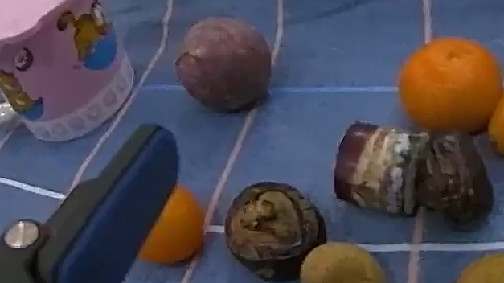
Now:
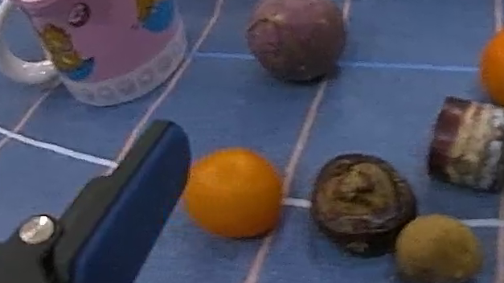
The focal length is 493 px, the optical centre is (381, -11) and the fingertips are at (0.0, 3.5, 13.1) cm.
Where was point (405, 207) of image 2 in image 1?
[310, 234]
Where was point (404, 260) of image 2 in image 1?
out of view
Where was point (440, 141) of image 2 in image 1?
[346, 168]
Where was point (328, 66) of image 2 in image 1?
[257, 93]
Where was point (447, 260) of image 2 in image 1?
out of view
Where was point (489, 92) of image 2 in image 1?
[409, 112]
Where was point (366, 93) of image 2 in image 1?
[293, 119]
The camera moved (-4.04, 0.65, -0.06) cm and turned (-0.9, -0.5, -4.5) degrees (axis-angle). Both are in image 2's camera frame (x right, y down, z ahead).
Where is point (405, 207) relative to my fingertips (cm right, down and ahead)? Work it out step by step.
Match in image 1: (310, 234)
Lens distortion: too large to triangulate
Depth by eye ≈ 16.9 cm
Right of the camera ≈ 0.9 cm
Down from the camera ≈ 8.1 cm
From the fingertips = (right, down, depth) - fingertips = (0.9, 8.1, 16.9) - (0.0, 3.5, 13.1) = (0.9, 4.6, 3.8) cm
Is that point where the fingertips would close? no
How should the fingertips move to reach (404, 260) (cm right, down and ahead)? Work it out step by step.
Match in image 1: out of view, so can't triangulate
Depth by eye ≈ 15.0 cm
Right of the camera ≈ 0.8 cm
Down from the camera ≈ 9.3 cm
From the fingertips = (right, down, depth) - fingertips = (0.8, 9.3, 15.0) - (0.0, 3.5, 13.1) = (0.8, 5.8, 1.9) cm
Is that point where the fingertips would close? no
